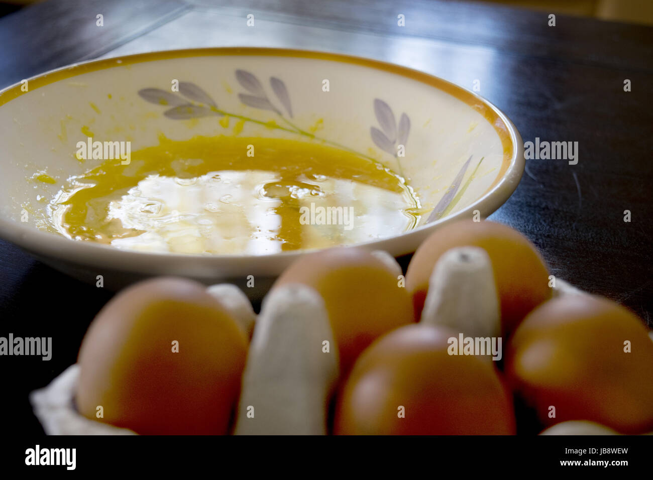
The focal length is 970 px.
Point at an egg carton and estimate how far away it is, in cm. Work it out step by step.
Pixel: (307, 360)
Opposite edges: (41, 419), (585, 293)
Size in the image = √((585 - 41)² + (419 - 293)²) = 558 px
Actual size ≈ 13.9 cm
Distance = focal length × actual size / size in the image = 970 × 13.9 / 558 = 24.2 cm
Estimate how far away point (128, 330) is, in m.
0.238
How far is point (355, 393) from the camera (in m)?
0.238
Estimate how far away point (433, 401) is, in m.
0.232
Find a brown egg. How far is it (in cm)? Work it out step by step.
Pixel: (422, 390)
Opposite edges: (344, 384), (511, 397)
Size in the image = √((511 - 344)² + (397 - 384)²) = 168 px
Actual size ≈ 4.1 cm
Distance = focal length × actual size / size in the image = 970 × 4.1 / 168 = 23.7 cm
